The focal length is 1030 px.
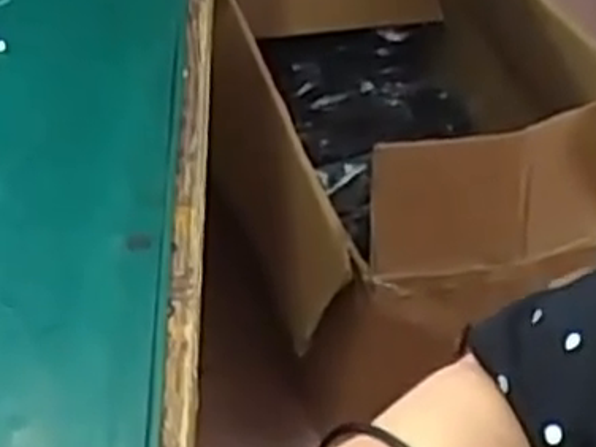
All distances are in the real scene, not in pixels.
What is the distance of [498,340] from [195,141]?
0.19 m

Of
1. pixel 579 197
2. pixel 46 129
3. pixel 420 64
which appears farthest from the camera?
pixel 420 64

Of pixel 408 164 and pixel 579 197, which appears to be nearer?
pixel 408 164

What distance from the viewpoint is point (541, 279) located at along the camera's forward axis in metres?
1.11

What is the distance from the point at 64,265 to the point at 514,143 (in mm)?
676

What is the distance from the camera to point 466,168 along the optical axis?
1024mm

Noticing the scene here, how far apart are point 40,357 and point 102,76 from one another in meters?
0.17

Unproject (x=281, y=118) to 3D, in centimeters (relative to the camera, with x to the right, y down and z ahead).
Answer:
(-2.1, -13.1, 128.5)

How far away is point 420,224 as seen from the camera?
1039 millimetres

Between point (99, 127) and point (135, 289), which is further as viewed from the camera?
point (99, 127)

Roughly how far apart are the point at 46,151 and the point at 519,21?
3.786 ft

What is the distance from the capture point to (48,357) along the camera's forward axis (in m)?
0.40

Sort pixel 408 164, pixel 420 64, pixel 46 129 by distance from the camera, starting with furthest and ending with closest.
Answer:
pixel 420 64, pixel 408 164, pixel 46 129

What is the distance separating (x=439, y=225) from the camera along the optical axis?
1.04m

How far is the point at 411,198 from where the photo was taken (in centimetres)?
102.5

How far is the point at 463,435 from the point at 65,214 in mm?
207

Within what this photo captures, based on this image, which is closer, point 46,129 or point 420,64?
point 46,129

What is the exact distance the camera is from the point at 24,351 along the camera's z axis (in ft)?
1.32

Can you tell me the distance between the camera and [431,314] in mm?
1086

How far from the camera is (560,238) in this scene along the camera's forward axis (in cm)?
111.0

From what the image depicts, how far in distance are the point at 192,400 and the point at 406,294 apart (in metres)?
0.68

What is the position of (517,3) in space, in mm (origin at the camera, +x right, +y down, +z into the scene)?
(309, -312, 1484)

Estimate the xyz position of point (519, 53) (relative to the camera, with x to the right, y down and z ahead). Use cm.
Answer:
(32.3, -25.2, 154.7)
